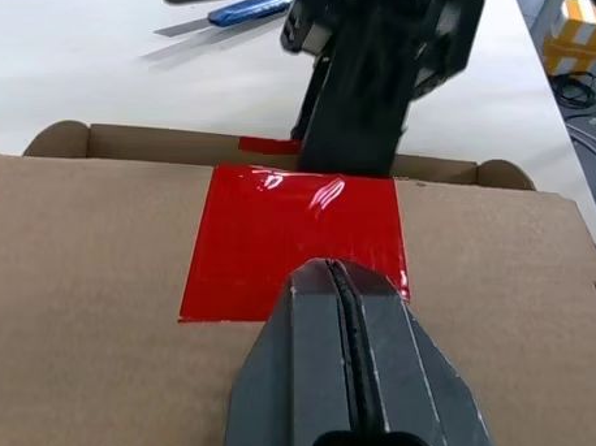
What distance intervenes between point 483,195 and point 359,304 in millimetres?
71

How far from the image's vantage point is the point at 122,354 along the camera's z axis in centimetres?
9.2

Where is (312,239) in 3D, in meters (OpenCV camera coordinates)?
(0.003, 0.004, 0.115)

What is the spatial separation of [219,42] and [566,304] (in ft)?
0.749

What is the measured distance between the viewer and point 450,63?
0.157m

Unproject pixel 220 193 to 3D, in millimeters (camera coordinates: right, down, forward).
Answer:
(-18, -7, 122)

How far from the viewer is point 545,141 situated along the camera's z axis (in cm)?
24.7

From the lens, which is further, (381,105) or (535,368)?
(381,105)

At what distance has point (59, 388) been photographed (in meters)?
0.088

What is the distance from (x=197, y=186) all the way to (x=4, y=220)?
0.043 m

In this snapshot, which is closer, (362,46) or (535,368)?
(535,368)

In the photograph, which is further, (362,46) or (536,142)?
(536,142)

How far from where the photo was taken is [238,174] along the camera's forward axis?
126 mm

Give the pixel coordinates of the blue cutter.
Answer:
(249, 12)

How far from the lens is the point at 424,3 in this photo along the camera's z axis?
14.7 cm

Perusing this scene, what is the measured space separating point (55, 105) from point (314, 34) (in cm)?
13.7

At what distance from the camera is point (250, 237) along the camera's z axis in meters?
0.114

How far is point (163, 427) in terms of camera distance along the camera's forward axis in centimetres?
8.4
